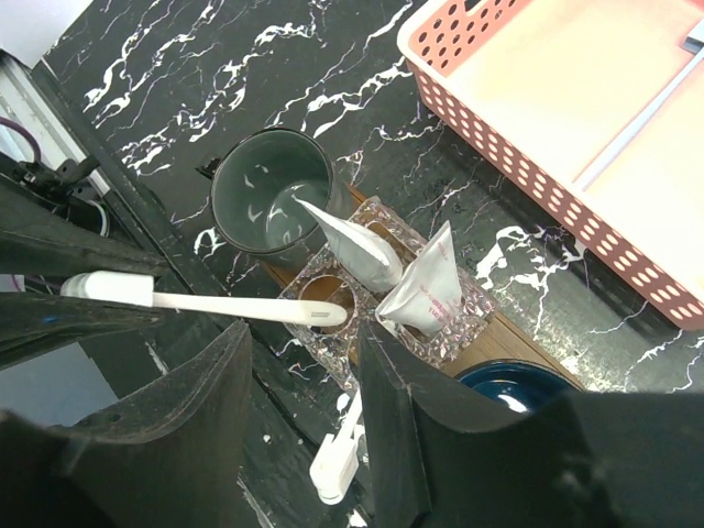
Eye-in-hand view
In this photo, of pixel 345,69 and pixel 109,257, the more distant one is pixel 345,69.
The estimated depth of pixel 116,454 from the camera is 42 mm.
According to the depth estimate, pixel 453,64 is 416 mm from the camera.
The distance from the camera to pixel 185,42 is 517 mm.
